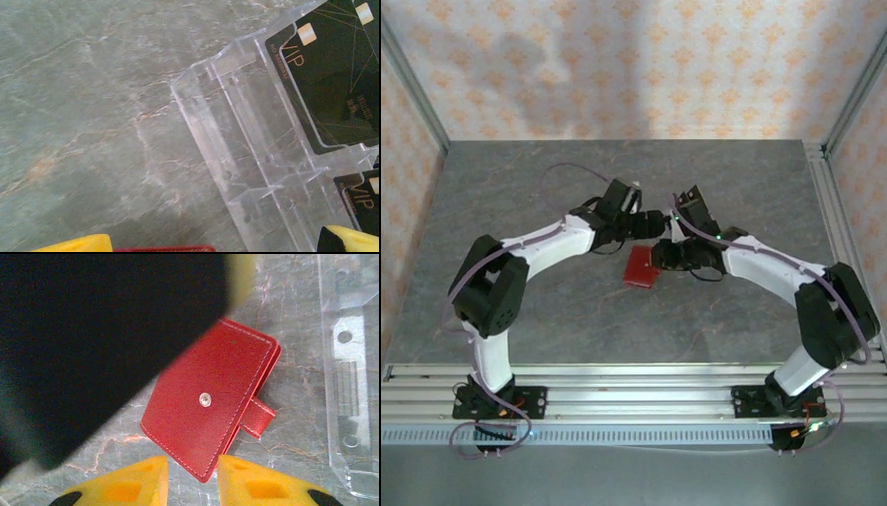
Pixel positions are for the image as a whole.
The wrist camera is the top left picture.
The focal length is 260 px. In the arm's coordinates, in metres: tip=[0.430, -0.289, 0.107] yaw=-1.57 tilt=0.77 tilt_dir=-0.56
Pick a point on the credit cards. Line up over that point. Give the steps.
Credit cards: at (341, 75)
Spot straight below the gripper: (152, 218)
Offset right in the image ≈ 0.088 m
Offset up in the image ≈ 0.083 m
Image right, in the arm's axes = (cos(yaw), sin(yaw)) = (cos(-1.57), sin(-1.57)) = (0.001, -1.000)
Image up, in the arm's axes = (-sin(yaw), cos(yaw)) = (1.000, 0.001)
Move = offset right * image right + offset up * image up = 0.088 * (0.001, -1.000) + 0.083 * (1.000, 0.001) = (0.083, -0.088) m
Goal = tip + move = (0.430, -0.289) + (0.083, -0.088) = (0.513, -0.377) m
Distance to move = sqrt(0.083^2 + (-0.088)^2) = 0.121 m
Lined up already (within 0.02 m)? 0.121 >= 0.02, so no
